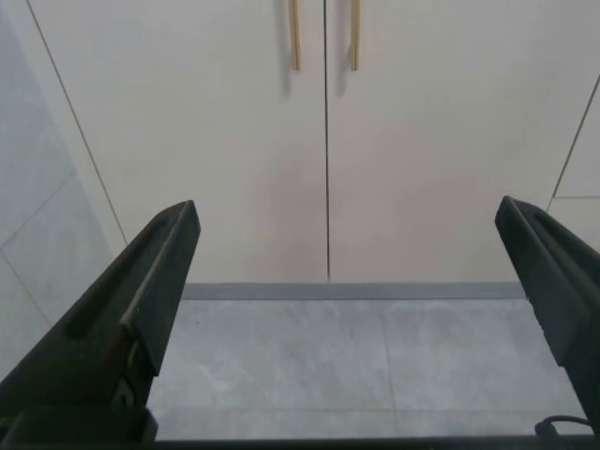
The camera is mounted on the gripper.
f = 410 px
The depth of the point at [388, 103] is 62 cm.
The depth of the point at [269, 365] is 85 cm.
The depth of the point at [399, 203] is 73 cm.
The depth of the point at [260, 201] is 75 cm.
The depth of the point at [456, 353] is 84 cm.
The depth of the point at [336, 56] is 58 cm.
